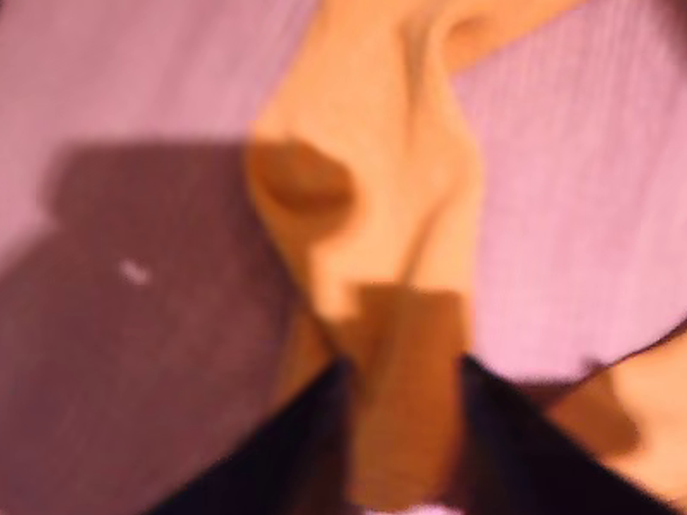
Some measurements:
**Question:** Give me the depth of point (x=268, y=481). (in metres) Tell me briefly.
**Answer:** Point (x=268, y=481) sits 0.093 metres from the camera.

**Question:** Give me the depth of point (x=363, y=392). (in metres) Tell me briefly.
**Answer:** Point (x=363, y=392) sits 0.218 metres from the camera.

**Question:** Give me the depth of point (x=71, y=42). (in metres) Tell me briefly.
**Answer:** Point (x=71, y=42) sits 0.271 metres from the camera.

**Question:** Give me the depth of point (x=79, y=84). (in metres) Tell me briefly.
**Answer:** Point (x=79, y=84) sits 0.267 metres from the camera.

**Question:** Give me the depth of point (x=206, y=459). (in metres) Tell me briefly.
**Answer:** Point (x=206, y=459) sits 0.237 metres from the camera.

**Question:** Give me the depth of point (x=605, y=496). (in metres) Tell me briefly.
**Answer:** Point (x=605, y=496) sits 0.085 metres from the camera.

